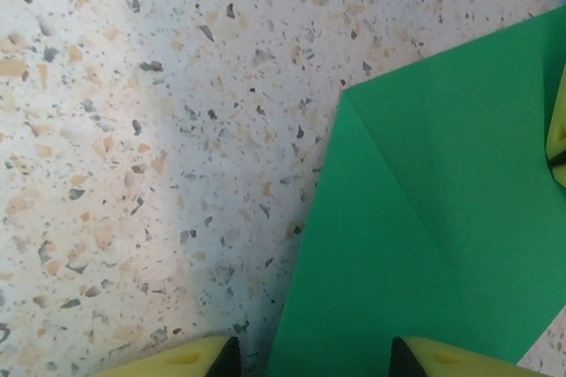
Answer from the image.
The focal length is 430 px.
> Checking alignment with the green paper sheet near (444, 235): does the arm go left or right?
right
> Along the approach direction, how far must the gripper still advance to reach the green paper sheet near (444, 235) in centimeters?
3.8
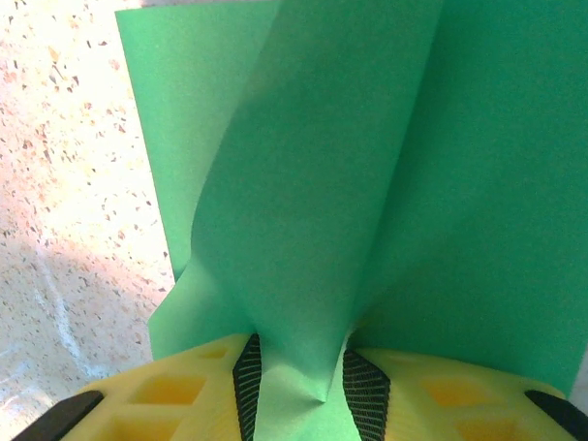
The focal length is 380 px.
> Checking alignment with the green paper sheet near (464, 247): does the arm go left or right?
right
